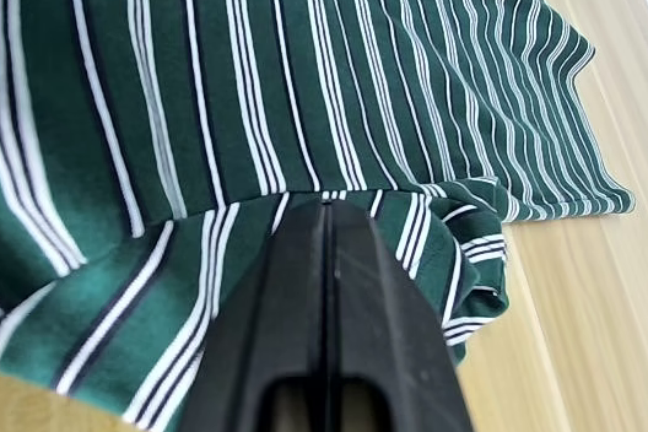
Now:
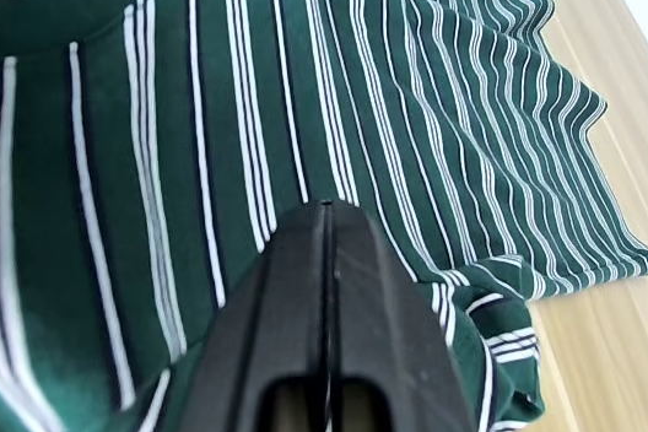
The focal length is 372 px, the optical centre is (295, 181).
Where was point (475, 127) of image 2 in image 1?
[463, 62]
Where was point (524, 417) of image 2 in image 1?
[491, 314]
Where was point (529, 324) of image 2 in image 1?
[499, 232]
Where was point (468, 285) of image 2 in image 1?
[445, 197]
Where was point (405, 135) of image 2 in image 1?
[393, 63]
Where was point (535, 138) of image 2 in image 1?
[522, 78]
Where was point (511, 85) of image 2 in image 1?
[501, 25]
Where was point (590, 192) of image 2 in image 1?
[572, 133]
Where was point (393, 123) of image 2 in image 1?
[381, 50]
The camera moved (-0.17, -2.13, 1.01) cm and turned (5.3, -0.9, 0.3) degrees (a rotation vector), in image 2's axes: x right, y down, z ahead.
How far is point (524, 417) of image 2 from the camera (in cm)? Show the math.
In image 1: (491, 314)
Lens distortion: small
Corrected for the turn = (491, 314) rotated by (-5.3, 0.9, -0.3) degrees = (507, 355)
Parallax in y = 355 - 417 = -62 px
Pixels from centre = 355 - 181 = 174 px
Depth = (focal length * move down - pixels from centre * move ahead) / parallax = (372 * (-2.13) - 174 * 1.01) / (-62) = (-792.36 - 175.74) / (-62) = -968.1 / (-62) = 15.6 cm
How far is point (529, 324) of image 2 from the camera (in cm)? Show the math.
In image 1: (499, 232)
Lens distortion: small
Corrected for the turn = (499, 232) rotated by (-5.3, 0.9, -0.3) degrees = (511, 267)
Parallax in y = 267 - 324 = -57 px
Pixels from centre = 267 - 181 = 86 px
Depth = (focal length * move down - pixels from centre * move ahead) / parallax = (372 * (-2.13) - 86 * 1.01) / (-57) = (-792.36 - 86.86) / (-57) = -879.22 / (-57) = 15.4 cm
